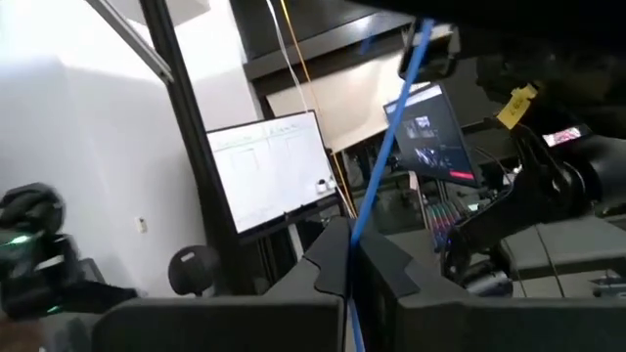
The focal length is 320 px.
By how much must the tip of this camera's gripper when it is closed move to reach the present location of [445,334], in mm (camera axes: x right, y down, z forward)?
(5, 1, -70)

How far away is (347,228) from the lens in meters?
0.096

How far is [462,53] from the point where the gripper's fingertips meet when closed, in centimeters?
16.1

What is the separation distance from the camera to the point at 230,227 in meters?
0.584

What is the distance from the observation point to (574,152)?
0.229 metres

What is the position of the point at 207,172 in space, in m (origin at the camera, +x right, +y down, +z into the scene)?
(-0.200, -0.008, 0.567)

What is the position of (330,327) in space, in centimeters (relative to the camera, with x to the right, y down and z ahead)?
(0.1, 1.7, 3.5)

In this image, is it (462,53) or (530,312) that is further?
(462,53)

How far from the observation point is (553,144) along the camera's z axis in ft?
0.785

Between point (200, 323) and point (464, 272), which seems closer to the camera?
point (200, 323)

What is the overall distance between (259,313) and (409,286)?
0.036 m

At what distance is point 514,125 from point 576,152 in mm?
46

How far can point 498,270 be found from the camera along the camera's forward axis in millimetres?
430

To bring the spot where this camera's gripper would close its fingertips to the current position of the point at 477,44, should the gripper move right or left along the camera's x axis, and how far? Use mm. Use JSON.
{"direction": "right", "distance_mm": 91}

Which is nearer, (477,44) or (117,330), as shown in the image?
(117,330)

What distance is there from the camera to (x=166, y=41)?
0.546 meters

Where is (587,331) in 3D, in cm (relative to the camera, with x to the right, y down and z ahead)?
(3.0, 1.7, 3.4)

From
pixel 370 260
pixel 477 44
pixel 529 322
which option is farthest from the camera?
pixel 477 44

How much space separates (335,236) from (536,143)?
9.42 inches

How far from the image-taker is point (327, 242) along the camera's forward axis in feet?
0.271

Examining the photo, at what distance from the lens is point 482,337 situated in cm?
3.5

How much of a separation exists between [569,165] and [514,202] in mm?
77

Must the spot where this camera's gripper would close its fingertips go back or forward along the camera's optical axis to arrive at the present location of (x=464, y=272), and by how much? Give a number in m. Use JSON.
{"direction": "forward", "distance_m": 0.319}

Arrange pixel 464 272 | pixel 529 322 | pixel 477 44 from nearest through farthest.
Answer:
1. pixel 529 322
2. pixel 477 44
3. pixel 464 272

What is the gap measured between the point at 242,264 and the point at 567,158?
1.699ft

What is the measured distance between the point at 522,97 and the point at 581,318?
26.0 centimetres

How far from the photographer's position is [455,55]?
208 mm
